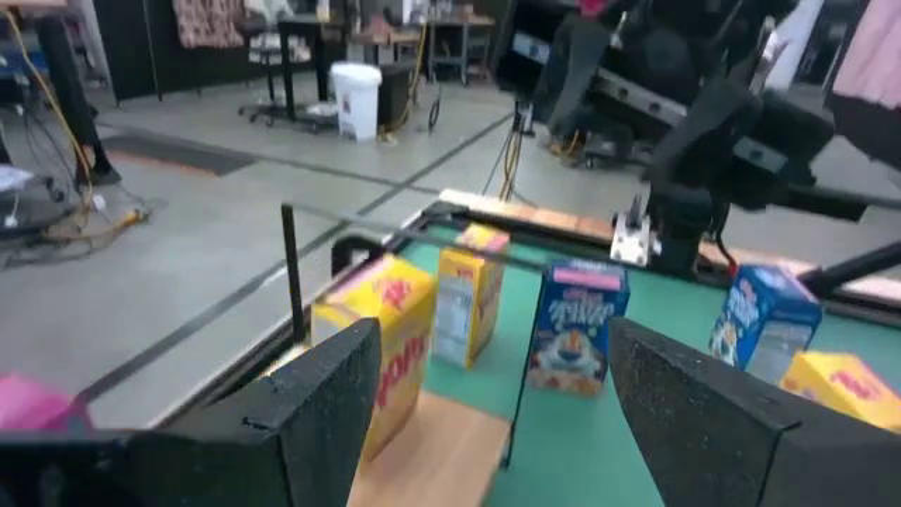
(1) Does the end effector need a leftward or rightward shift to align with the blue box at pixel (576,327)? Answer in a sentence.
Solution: From the hand's current position, the blue box at pixel (576,327) is to the right.
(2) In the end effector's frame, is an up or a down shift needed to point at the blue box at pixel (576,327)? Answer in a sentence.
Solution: In gripper coordinates, pointing straight at the blue box at pixel (576,327) requires the gripper to move down.
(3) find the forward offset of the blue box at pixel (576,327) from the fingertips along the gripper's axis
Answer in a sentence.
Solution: Only counting the approach direction, the blue box at pixel (576,327) is forward of the fingertip plane by 10.0 in.
